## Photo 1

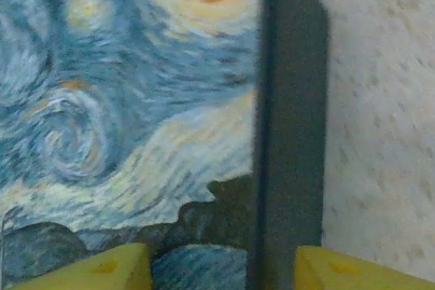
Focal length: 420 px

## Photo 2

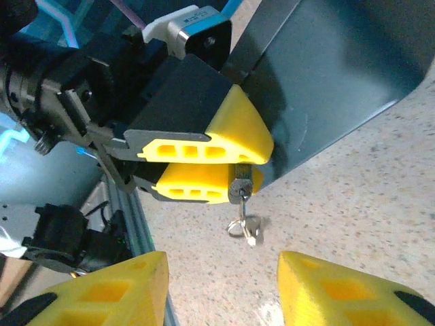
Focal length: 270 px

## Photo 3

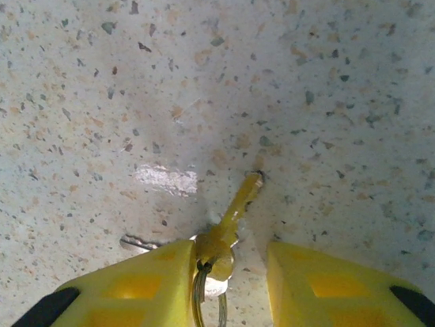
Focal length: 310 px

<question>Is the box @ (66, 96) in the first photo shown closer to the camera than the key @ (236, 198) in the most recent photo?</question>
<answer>no</answer>
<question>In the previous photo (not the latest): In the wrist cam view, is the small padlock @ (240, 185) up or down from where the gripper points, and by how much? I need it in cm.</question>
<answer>0.2 cm up</answer>
